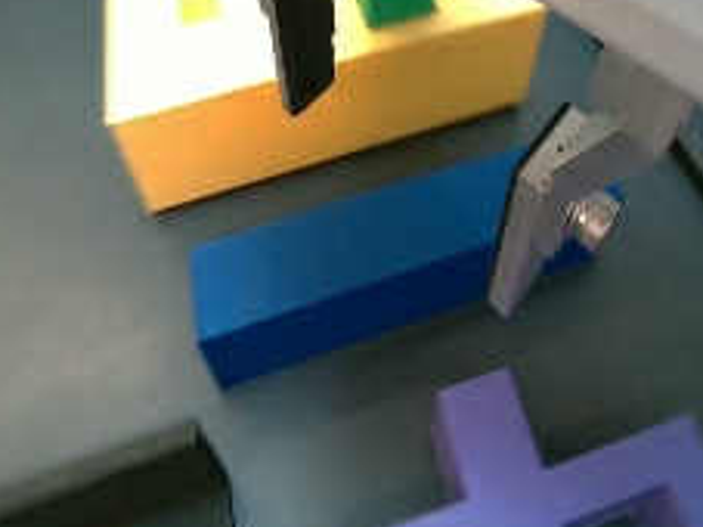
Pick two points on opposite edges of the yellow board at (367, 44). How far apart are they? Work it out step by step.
Physical size ≈ 23.4 cm
Edges: (106, 44), (537, 44)
Apparent size = 537 - 106 = 431 px
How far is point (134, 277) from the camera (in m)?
0.252
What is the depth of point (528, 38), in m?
0.271
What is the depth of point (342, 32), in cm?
25.3
